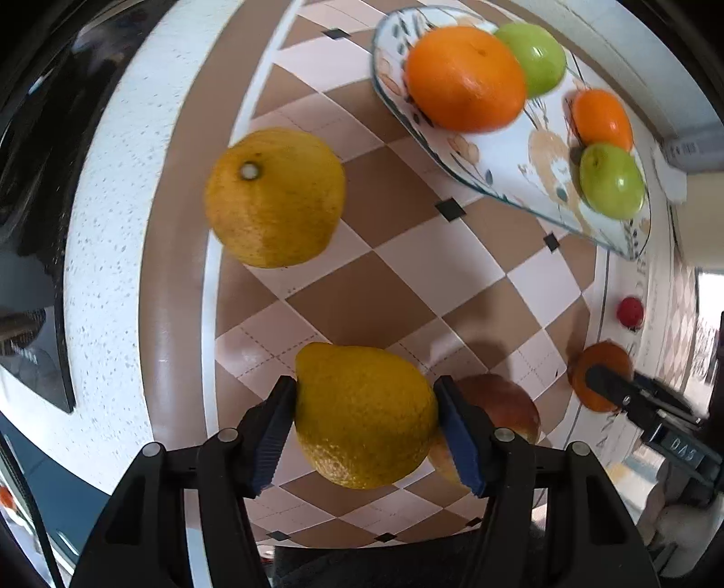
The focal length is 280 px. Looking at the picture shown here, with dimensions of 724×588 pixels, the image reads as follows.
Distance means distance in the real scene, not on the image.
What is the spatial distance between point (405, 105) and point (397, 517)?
267 mm

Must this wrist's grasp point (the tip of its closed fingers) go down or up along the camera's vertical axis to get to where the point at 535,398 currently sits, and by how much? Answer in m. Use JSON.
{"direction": "down", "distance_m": 0.032}

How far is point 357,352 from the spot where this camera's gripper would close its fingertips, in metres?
0.030

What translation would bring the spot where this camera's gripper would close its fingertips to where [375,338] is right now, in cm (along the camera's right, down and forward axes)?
(0.6, -1.9, 1.1)

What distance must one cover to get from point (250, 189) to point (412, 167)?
0.092 meters

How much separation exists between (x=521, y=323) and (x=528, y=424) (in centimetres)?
6.8

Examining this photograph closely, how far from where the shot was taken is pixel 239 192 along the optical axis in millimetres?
80

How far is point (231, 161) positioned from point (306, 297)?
0.075m

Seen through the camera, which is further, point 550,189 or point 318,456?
point 550,189

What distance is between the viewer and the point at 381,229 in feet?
0.445

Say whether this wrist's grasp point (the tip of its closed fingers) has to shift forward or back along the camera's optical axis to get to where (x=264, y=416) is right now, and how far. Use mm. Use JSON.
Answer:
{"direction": "back", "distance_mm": 47}

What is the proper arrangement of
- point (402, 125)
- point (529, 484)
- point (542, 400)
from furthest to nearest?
point (542, 400) > point (402, 125) > point (529, 484)

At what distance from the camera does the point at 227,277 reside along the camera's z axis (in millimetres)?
126

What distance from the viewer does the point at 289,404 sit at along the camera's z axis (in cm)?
9.9

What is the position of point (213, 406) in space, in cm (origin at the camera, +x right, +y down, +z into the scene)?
(-8.4, 5.5, 13.1)

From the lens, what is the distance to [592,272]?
165mm

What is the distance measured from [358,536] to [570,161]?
1.067 feet

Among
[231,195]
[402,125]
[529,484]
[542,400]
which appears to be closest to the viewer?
[529,484]

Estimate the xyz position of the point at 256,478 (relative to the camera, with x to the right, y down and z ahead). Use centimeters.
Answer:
(-3.0, 4.7, 6.2)

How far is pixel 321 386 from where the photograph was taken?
0.096 metres

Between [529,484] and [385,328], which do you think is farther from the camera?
[385,328]

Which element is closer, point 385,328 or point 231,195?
point 231,195

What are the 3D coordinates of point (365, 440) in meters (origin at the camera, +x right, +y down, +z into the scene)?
(0.000, 0.044, 0.084)

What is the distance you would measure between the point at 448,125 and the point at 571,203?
10.7 centimetres

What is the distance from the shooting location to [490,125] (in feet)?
0.356

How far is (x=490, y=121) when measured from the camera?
4.16 inches

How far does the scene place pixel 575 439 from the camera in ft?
0.608
